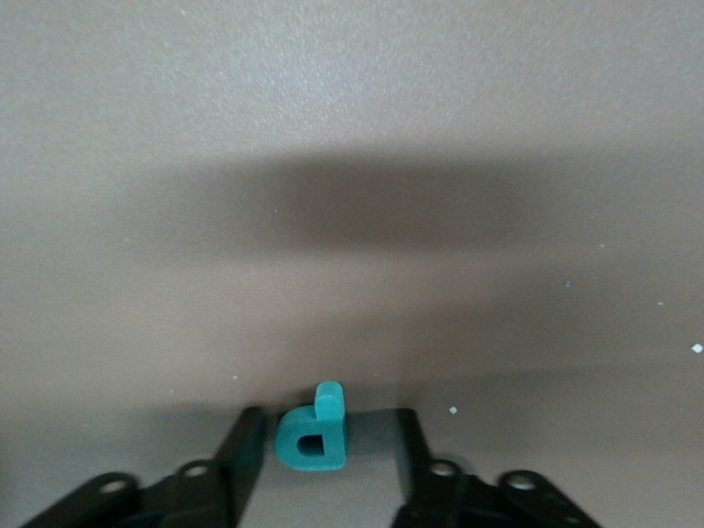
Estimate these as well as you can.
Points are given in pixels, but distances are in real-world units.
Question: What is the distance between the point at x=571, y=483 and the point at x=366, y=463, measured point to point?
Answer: 7.9cm.

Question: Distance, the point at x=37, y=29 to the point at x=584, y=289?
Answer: 18.0cm.

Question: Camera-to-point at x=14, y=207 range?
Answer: 13.2cm.

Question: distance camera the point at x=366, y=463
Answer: 16.1cm.

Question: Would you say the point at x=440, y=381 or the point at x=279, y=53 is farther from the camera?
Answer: The point at x=440, y=381.

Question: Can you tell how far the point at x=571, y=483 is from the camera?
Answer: 16.3cm.

